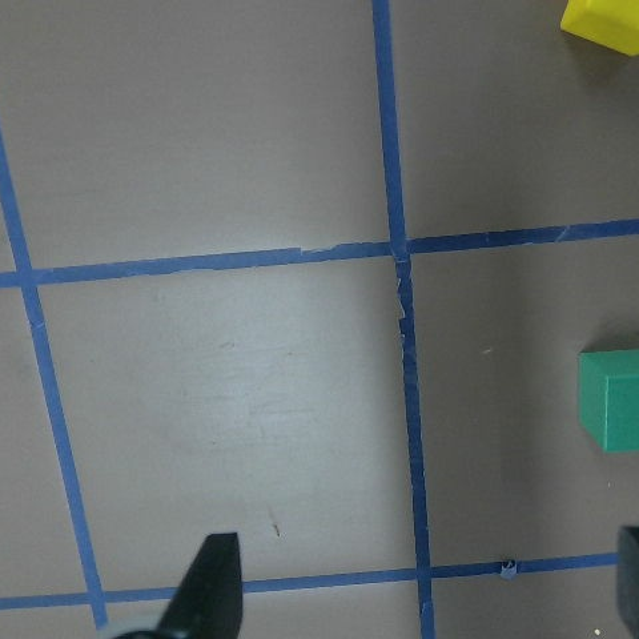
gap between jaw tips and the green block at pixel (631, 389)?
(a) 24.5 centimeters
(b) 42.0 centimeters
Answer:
a
